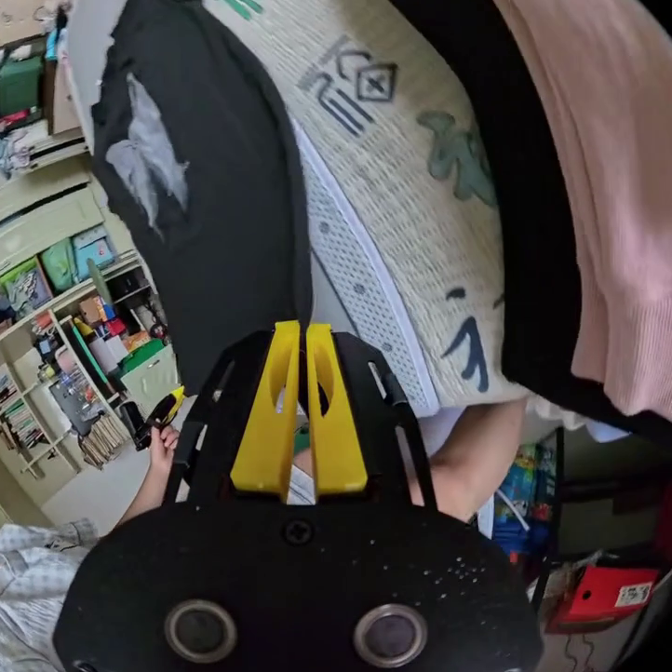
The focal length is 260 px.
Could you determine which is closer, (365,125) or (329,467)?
(329,467)

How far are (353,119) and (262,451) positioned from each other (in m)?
0.23

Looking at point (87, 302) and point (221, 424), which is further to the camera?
point (87, 302)

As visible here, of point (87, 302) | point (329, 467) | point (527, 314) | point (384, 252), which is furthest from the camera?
point (87, 302)

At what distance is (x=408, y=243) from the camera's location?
0.21m

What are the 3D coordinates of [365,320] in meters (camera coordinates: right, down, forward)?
(0.030, -0.016, 0.266)

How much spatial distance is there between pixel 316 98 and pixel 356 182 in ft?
0.27

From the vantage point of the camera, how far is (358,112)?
0.16 meters

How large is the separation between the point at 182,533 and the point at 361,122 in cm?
24.8

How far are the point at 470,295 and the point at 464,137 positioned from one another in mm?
121

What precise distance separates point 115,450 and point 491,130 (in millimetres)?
2370

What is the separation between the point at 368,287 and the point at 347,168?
0.11 m

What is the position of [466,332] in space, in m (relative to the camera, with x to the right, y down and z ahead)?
(0.118, -0.003, 0.223)

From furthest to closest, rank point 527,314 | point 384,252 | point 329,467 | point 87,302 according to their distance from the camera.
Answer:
point 87,302, point 384,252, point 527,314, point 329,467

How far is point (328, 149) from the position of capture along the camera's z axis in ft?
0.63

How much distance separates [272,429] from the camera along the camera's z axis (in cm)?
7.1

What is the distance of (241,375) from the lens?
8.5 centimetres

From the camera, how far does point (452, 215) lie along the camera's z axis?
17.6 cm

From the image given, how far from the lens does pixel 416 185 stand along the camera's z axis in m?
0.18

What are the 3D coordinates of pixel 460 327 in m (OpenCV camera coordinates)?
(0.112, -0.008, 0.225)

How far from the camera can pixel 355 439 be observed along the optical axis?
0.07 m

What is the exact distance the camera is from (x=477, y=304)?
0.667 ft

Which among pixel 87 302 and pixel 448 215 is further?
pixel 87 302
